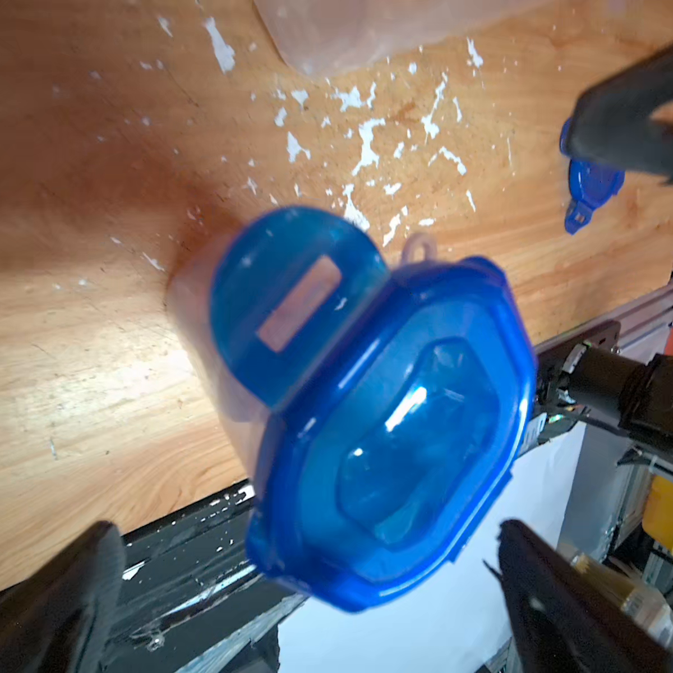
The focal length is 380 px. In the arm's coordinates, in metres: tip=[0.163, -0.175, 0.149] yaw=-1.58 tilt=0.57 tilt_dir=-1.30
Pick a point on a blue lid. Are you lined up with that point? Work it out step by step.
Blue lid: at (596, 180)
Where the gripper would land: (177, 354)
Error right in the image ≈ 0.392 m
Error up in the image ≈ 0.089 m
Image right, in the arm's axes = (cos(yaw), sin(yaw)) = (cos(-1.58), sin(-1.58)) = (-0.009, -1.000)
Image up, in the arm's axes = (-sin(yaw), cos(yaw)) = (1.000, -0.009)
Move = error right × image right + error up × image up = 0.392 × (-0.009, -1.000) + 0.089 × (1.000, -0.009) = (0.085, -0.393) m
Goal = tip + move = (0.163, -0.175) + (0.085, -0.393) = (0.248, -0.568) m
Distance to move = √(0.085² + (-0.393)²) = 0.402 m
Lined up (within 0.02 m)? 0.402 ≥ 0.02, so no
